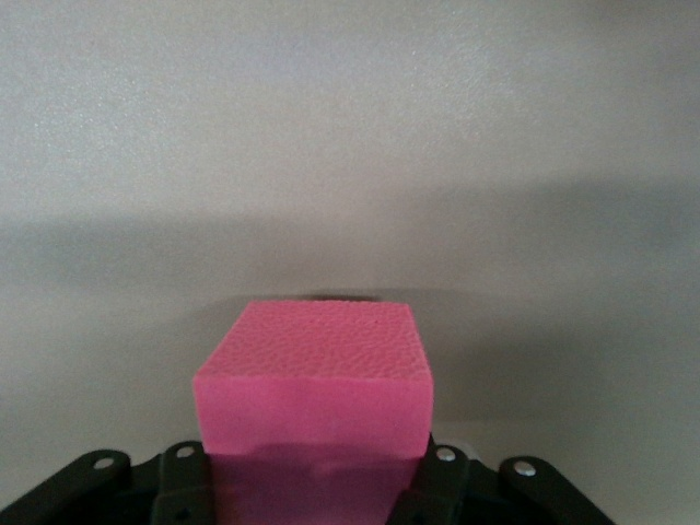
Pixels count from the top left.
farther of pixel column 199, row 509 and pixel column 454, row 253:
pixel column 454, row 253
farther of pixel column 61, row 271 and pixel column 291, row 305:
pixel column 61, row 271
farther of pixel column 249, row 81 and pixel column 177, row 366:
pixel column 177, row 366
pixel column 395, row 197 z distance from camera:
17.8 cm
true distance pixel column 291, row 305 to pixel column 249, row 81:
8.9 cm
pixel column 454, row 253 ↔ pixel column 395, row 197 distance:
3.6 cm
